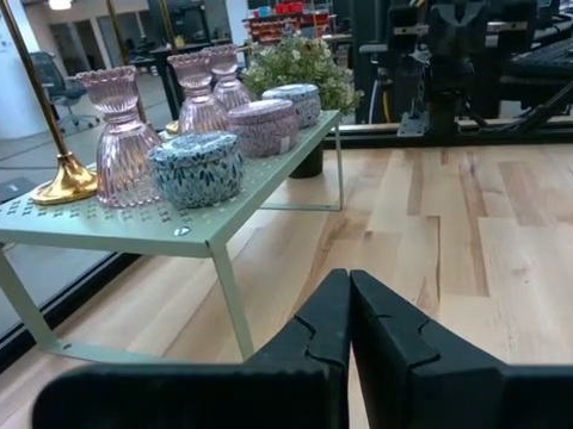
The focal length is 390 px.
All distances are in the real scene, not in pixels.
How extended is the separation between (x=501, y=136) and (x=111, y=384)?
742mm

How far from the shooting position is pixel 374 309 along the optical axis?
0.259 feet

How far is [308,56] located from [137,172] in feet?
1.336

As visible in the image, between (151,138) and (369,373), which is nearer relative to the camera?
(369,373)

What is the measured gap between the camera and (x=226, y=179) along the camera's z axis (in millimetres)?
268

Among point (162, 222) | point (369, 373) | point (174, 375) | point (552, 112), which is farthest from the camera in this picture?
point (552, 112)

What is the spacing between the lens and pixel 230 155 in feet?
0.878

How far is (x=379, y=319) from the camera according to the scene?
0.073 metres

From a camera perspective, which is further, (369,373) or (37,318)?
(37,318)

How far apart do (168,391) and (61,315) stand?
0.438 m

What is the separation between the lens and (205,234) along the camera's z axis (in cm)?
23.1

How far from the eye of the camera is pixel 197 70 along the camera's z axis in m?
0.361

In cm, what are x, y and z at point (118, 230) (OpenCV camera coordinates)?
(-10.7, 1.0, 25.5)

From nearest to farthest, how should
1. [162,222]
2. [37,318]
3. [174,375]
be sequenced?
1. [174,375]
2. [162,222]
3. [37,318]

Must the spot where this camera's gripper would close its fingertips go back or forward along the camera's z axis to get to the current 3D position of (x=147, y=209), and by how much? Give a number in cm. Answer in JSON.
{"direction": "forward", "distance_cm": 17.3}

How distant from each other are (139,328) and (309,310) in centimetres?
34.6

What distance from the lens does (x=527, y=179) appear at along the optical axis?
523 millimetres

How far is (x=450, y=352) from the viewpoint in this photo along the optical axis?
59 millimetres

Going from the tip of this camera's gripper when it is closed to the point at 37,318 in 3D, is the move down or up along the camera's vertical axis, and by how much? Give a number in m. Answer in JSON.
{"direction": "down", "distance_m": 0.077}

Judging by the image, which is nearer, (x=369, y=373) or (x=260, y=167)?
(x=369, y=373)

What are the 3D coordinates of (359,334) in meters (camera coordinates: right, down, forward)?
(0.016, 0.027, 0.084)

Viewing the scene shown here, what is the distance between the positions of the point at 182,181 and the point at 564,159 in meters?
0.575

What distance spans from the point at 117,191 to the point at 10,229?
0.255 feet

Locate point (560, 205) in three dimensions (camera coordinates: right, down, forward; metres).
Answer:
(0.339, -0.011, 0.452)

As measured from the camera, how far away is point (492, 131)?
655mm

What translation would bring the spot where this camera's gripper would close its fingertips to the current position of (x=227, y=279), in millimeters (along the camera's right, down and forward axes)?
(-54, 20, 133)

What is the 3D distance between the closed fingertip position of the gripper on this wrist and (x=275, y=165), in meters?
0.233
